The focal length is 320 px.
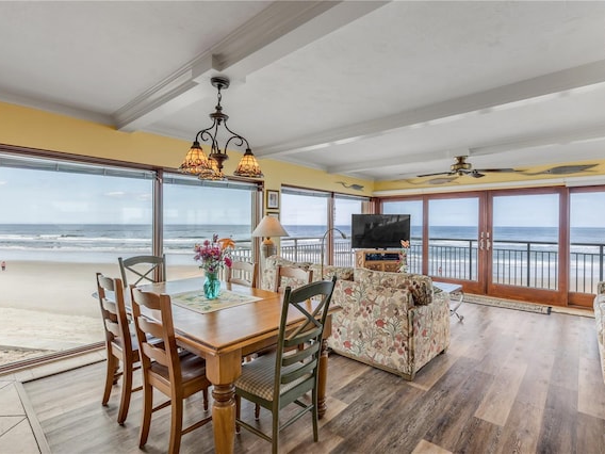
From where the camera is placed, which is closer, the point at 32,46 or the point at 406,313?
the point at 32,46

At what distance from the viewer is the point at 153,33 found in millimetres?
1891

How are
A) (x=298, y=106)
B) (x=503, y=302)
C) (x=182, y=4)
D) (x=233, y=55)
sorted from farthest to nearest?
1. (x=503, y=302)
2. (x=298, y=106)
3. (x=233, y=55)
4. (x=182, y=4)

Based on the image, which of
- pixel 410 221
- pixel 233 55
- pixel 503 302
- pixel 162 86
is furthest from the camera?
pixel 410 221

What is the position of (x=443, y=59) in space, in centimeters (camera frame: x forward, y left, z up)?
(207, -94, 112)

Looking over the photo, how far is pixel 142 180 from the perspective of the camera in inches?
150

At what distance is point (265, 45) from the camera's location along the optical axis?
176 centimetres

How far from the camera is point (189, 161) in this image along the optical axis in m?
2.35

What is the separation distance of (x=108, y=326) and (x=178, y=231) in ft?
6.74

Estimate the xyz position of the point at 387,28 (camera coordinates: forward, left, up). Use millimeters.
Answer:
(1771, -481, 1124)

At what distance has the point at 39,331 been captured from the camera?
3.60 m

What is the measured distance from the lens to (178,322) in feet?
6.16

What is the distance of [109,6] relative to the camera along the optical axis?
1.68 meters

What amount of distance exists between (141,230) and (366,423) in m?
3.18

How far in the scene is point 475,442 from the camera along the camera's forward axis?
1.94 m

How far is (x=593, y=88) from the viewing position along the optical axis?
2.11 m

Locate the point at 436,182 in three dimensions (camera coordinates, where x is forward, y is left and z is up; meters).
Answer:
(5.59, -2.41, 0.79)

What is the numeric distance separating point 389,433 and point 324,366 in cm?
58

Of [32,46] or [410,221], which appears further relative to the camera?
[410,221]

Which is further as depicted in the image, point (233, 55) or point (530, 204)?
point (530, 204)

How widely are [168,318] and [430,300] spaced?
2.22m

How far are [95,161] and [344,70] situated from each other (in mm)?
2721

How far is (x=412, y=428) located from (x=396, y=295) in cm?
100
